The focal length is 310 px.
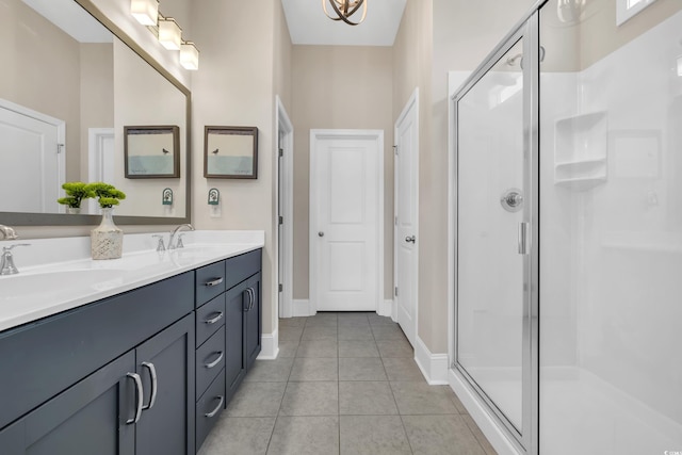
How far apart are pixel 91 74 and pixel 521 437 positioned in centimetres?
245

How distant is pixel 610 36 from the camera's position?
98cm

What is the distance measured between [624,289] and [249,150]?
7.17 ft

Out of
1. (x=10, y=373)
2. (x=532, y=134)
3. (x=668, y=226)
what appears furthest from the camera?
(x=532, y=134)

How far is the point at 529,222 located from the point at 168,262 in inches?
58.0

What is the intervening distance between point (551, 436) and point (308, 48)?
3629 millimetres

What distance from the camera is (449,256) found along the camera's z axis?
199 centimetres

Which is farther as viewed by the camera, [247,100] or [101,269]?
[247,100]

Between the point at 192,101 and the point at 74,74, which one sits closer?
the point at 74,74

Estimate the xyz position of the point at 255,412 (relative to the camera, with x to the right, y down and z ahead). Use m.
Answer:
(-0.46, 0.99, 1.64)

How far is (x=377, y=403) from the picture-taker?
1.74 m

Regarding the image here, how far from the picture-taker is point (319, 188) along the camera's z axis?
334 centimetres

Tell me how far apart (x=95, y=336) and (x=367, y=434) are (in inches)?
50.6

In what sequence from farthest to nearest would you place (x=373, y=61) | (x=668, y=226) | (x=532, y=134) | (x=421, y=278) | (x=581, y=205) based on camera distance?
(x=373, y=61), (x=421, y=278), (x=532, y=134), (x=581, y=205), (x=668, y=226)

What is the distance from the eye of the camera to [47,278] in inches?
40.8

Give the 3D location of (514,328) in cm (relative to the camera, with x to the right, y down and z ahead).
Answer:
(78, 46, 138)

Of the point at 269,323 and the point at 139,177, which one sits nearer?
the point at 139,177

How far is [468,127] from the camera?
182cm

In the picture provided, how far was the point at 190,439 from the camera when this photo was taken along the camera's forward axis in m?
1.18

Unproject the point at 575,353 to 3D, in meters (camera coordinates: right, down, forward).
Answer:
(0.82, 0.44, 1.06)

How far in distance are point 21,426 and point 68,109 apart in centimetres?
127

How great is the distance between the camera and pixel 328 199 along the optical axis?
3.36 metres

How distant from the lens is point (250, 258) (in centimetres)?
201
